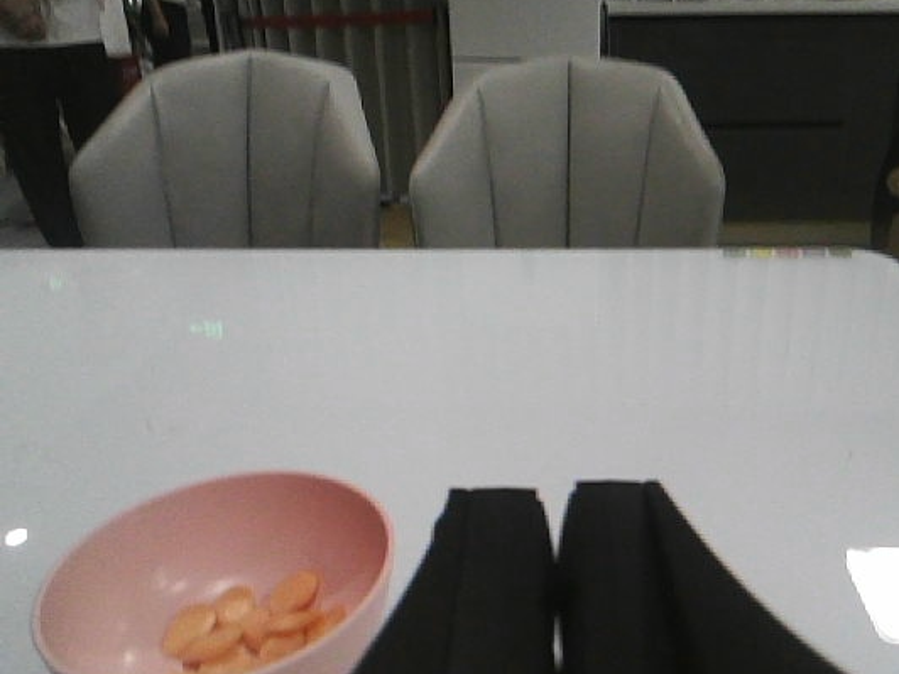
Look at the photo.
To line the gripper up with the bowl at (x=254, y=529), it needs to move 132 millimetres left.
